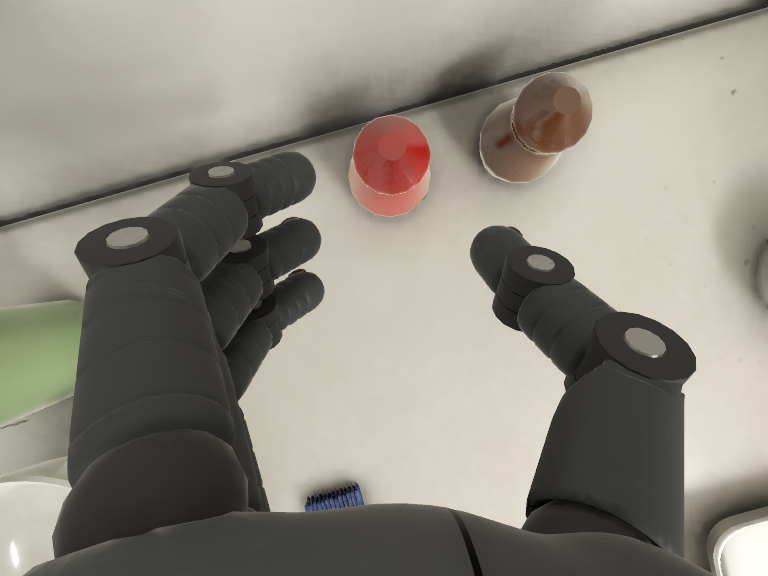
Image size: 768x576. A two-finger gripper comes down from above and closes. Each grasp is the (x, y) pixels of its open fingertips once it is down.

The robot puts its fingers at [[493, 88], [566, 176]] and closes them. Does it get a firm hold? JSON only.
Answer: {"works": true}

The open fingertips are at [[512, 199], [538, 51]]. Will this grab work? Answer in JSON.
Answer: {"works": true}

